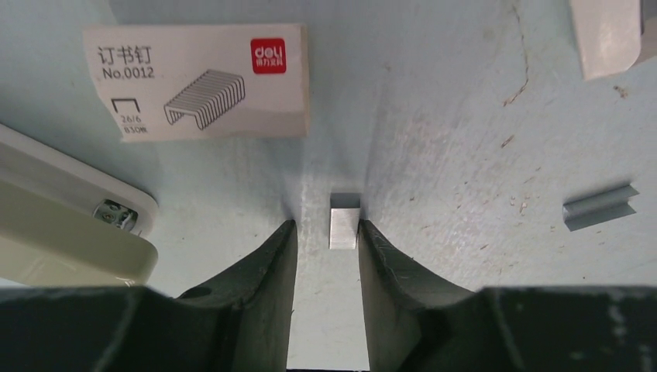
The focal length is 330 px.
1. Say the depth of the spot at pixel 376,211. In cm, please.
14.6 centimetres.
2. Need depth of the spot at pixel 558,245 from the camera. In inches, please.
6.5 inches.
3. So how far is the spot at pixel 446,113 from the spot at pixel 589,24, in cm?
4.4 centimetres.
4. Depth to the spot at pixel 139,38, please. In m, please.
0.080 metres.
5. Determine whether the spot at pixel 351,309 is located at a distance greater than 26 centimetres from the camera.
No.
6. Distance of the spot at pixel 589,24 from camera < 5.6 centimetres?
No.
